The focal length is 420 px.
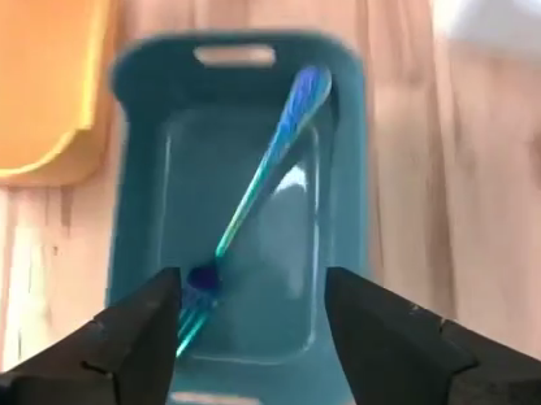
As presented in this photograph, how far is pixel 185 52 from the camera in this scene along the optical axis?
25.3 cm

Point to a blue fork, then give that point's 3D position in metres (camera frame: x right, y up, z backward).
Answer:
(249, 204), at (-0.016, -0.001, -0.296)

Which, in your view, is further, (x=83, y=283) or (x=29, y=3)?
(x=29, y=3)

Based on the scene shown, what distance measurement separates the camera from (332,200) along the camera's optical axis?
0.952 ft

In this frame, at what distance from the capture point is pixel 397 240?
0.296 meters

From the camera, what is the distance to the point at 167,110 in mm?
295

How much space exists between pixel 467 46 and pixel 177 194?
23.3cm

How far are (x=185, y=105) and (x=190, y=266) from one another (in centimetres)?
11.6

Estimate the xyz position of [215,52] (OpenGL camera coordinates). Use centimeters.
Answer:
(-3.6, 9.7, -27.2)

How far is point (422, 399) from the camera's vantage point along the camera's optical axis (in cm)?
6.9

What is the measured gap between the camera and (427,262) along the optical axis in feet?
0.959

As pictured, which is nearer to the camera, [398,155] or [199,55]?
[199,55]

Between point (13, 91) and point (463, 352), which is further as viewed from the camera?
point (13, 91)

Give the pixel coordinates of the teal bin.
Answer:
[142, 236]

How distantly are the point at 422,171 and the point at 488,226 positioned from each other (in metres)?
0.055

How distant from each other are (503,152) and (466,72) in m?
0.063

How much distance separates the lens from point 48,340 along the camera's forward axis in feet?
0.919

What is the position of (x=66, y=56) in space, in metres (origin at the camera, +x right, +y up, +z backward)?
(-0.163, 0.118, -0.322)

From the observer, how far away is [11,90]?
0.314 metres
